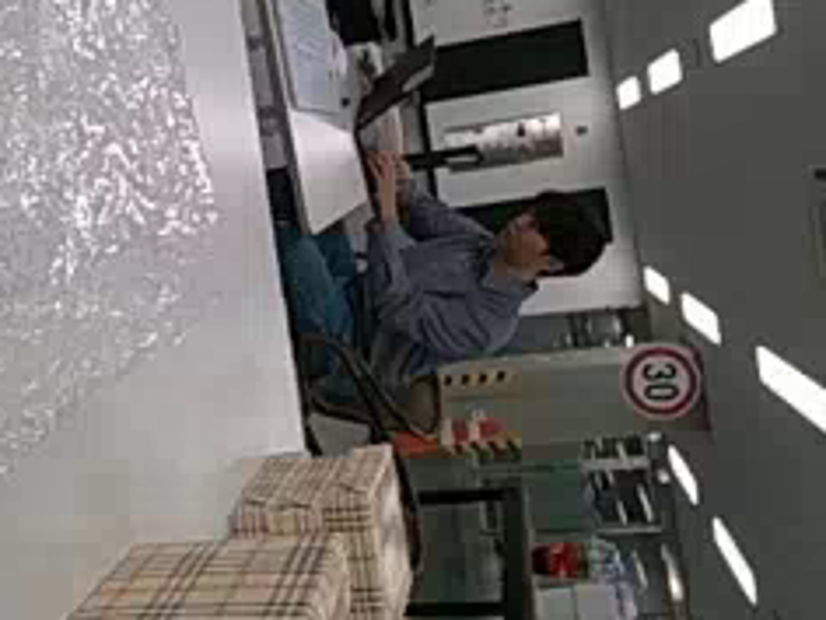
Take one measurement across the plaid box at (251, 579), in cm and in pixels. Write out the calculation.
Physical size ≈ 10.9 cm
Edge pixels: (106, 579), (348, 579)
Apparent size = 348 - 106 = 242 px
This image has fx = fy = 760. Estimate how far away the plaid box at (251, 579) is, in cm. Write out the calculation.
Depth = focal length × physical size / apparent size = 760 × 10.9 / 242 = 34.2 cm
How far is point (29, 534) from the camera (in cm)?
30.1
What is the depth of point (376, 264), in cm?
184.4
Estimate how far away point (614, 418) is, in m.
7.626
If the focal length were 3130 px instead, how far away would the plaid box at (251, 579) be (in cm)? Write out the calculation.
Depth = focal length × physical size / apparent size = 3130 × 10.9 / 242 = 141.0 cm
